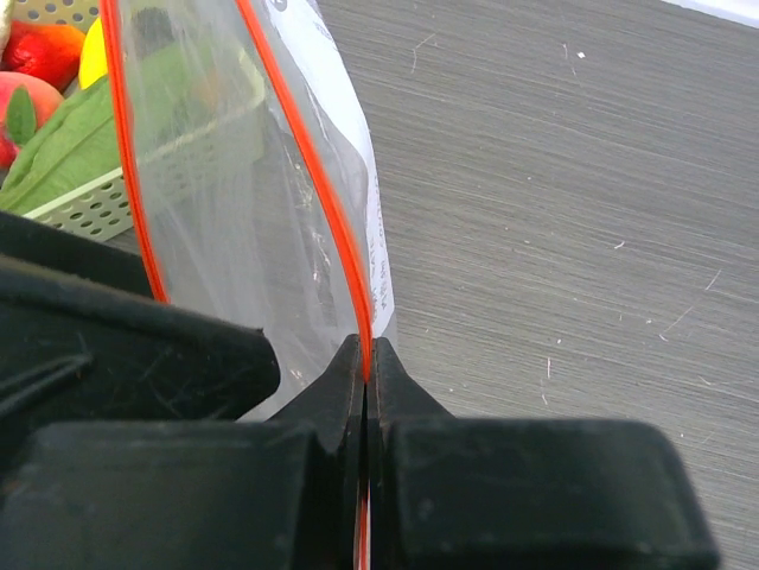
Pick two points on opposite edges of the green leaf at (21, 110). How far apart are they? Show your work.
Physical span ~ 4.1 cm
Endpoints: (21, 87), (21, 145)
Apparent span = 145 - 87 = 58 px
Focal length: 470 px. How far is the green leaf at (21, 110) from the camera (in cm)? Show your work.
Distance = focal length * physical span / apparent span = 470 * 4.1 / 58 = 33.2 cm
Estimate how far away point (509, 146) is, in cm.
44.0
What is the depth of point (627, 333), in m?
0.401
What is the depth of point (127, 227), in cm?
37.7
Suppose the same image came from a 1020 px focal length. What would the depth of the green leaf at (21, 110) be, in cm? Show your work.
Distance = focal length * physical span / apparent span = 1020 * 4.1 / 58 = 72.1 cm
